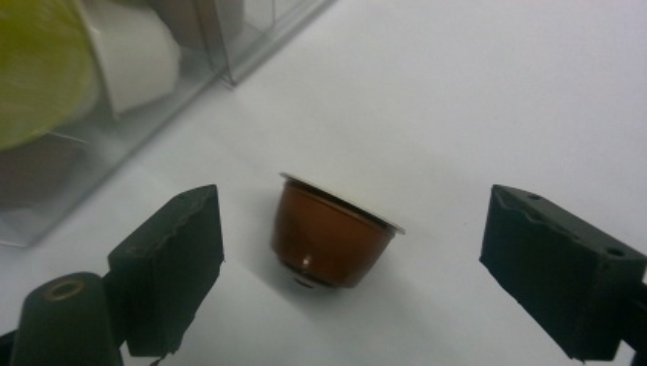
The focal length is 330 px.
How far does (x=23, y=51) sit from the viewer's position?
92 millimetres

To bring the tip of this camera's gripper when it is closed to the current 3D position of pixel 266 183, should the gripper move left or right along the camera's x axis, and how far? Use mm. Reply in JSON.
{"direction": "left", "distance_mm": 36}

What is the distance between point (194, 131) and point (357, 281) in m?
0.109

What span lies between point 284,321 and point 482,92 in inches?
6.71

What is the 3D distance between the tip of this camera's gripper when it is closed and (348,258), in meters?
0.018

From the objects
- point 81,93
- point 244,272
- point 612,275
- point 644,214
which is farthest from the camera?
point 644,214

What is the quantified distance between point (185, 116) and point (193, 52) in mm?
32

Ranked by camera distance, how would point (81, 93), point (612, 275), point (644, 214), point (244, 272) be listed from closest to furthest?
point (612, 275) < point (81, 93) < point (244, 272) < point (644, 214)

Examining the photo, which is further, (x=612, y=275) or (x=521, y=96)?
(x=521, y=96)

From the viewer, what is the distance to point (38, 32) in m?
0.092

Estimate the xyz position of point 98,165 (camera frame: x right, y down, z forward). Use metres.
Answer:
(-0.106, -0.009, 0.155)

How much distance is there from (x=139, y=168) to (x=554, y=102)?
0.238m

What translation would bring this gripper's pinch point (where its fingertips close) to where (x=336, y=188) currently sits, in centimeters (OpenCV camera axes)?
(-0.2, -0.6, 5.2)

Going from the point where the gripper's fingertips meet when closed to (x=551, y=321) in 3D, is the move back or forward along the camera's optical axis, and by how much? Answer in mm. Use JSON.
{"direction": "back", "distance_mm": 40}

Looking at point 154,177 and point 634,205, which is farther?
point 634,205

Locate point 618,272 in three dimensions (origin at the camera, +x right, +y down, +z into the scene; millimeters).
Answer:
(55, 16, 61)

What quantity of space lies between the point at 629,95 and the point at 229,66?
0.247 metres

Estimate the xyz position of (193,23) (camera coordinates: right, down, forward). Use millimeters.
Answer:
(-58, -72, 147)

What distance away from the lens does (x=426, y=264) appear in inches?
6.10

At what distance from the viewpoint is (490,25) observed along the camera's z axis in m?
0.222

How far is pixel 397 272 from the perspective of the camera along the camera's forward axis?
15.2 cm

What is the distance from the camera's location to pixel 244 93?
0.179 meters

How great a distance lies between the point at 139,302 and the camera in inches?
2.52

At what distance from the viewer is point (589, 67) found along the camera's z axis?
0.216 metres

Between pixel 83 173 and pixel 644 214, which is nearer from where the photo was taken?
pixel 83 173

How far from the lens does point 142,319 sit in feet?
0.213

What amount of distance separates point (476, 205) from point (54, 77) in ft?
0.596
